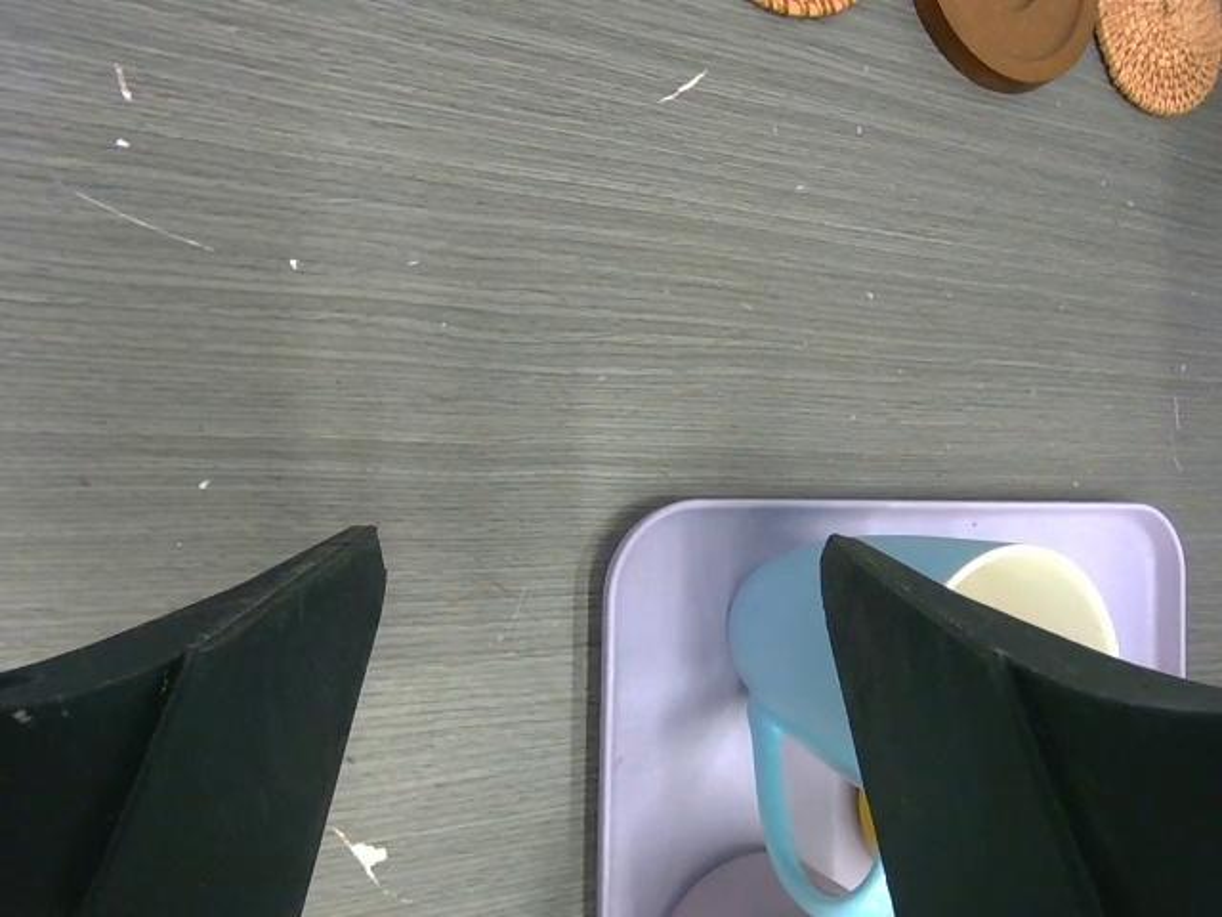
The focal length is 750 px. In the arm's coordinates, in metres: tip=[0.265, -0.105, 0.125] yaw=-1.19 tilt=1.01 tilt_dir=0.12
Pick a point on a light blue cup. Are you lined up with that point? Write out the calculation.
Light blue cup: pixel (778, 625)
Spot straight below the gripper: (478, 535)
Gap right in the image ≈ 0.092 m
Gap up in the image ≈ -0.029 m
Image right, in the arm's axes = (cos(yaw), sin(yaw)) = (cos(-1.19), sin(-1.19)) = (0.372, -0.928)
Image up, in the arm's axes = (-sin(yaw), cos(yaw)) = (0.928, 0.372)
Move = gap right × image right + gap up × image up = 0.092 × (0.372, -0.928) + (-0.029) × (0.928, 0.372) = (0.007, -0.096) m
New position = tip + move = (0.265, -0.105) + (0.007, -0.096) = (0.272, -0.201) m
Distance to move = √(0.007² + (-0.096)²) = 0.096 m
Lined up (within 0.02 m)? 0.096 ≥ 0.02, so no
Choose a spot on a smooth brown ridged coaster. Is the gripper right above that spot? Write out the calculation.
Smooth brown ridged coaster: pixel (1012, 46)
Spot straight below the gripper: (478, 535)
Gap right in the image ≈ 0.234 m
Gap up in the image ≈ 0.221 m
Image right, in the arm's axes = (cos(yaw), sin(yaw)) = (cos(-1.19), sin(-1.19)) = (0.372, -0.928)
Image up, in the arm's axes = (-sin(yaw), cos(yaw)) = (0.928, 0.372)
Move = gap right × image right + gap up × image up = 0.234 × (0.372, -0.928) + 0.221 × (0.928, 0.372) = (0.292, -0.135) m
New position = tip + move = (0.265, -0.105) + (0.292, -0.135) = (0.557, -0.240) m
Distance to move = √(0.292² + (-0.135)²) = 0.322 m
Lined up (within 0.02 m)? 0.322 ≥ 0.02, so no
